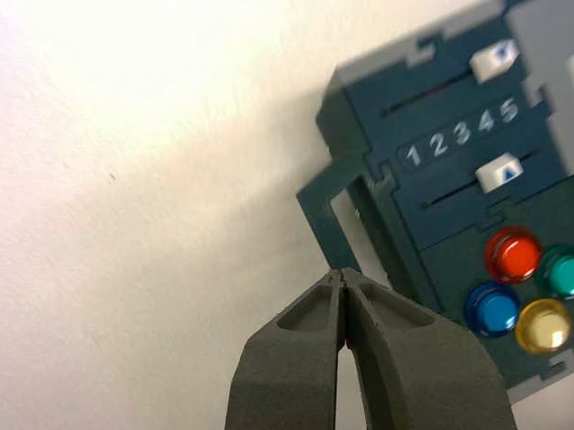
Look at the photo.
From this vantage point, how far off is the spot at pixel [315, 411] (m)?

0.068 metres

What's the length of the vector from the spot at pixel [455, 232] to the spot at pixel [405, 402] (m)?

0.171 metres

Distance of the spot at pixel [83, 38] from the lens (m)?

0.289 metres

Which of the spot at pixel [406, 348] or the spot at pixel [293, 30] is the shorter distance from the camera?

The spot at pixel [406, 348]

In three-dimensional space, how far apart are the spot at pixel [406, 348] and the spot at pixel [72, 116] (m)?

0.300 metres

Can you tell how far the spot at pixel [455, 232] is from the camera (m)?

0.219 metres

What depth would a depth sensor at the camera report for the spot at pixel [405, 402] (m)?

0.069 metres

